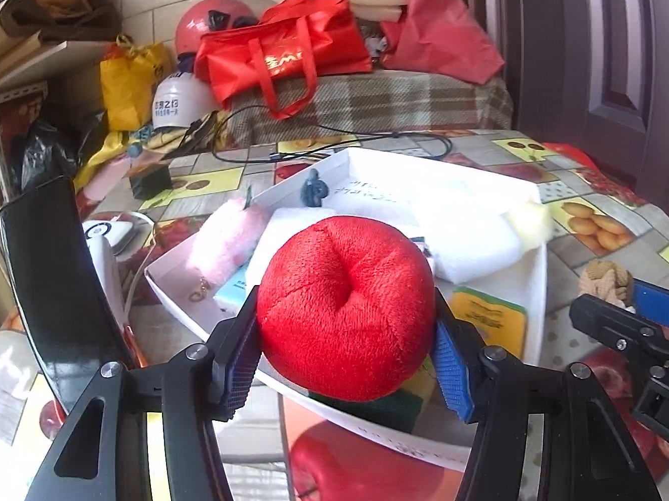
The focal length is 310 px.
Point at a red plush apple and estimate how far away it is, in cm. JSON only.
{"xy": [346, 305], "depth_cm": 8.8}
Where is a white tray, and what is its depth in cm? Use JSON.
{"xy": [538, 278], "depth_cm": 17.5}
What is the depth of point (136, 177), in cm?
39.0
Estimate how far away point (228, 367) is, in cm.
6.8
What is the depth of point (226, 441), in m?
0.122
